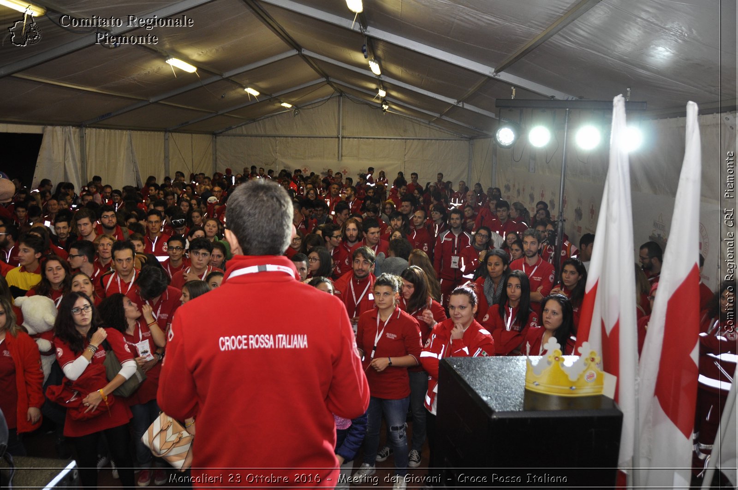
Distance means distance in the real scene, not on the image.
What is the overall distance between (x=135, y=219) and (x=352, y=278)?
170 inches

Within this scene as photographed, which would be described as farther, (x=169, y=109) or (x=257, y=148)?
(x=257, y=148)

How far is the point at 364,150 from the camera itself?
2112 centimetres

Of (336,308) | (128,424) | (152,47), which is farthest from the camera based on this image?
(152,47)

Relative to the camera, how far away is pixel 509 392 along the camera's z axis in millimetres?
1397

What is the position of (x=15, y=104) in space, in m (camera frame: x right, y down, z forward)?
(-6.47, -2.57, 9.72)

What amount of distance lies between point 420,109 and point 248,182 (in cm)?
1463

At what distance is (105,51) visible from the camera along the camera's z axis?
8109 mm

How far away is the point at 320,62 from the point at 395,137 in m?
7.86

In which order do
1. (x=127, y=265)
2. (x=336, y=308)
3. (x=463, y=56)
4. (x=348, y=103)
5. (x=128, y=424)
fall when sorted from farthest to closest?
(x=348, y=103), (x=463, y=56), (x=127, y=265), (x=128, y=424), (x=336, y=308)

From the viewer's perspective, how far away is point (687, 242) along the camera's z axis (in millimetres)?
1751

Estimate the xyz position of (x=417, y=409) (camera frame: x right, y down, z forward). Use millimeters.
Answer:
(379, 1295, 4168)

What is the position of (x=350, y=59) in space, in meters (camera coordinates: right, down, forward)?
(-0.39, -3.88, 11.10)

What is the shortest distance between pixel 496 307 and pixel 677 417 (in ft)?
9.54

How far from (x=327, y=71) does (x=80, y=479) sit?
1294 cm

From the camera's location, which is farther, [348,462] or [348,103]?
[348,103]

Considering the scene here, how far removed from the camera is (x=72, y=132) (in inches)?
495

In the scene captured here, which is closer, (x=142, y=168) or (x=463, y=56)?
(x=463, y=56)

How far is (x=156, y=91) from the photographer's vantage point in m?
12.0

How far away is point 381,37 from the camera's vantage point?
7.41m

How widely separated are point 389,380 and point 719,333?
2080mm

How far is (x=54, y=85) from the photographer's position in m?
9.23

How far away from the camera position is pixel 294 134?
21312 mm
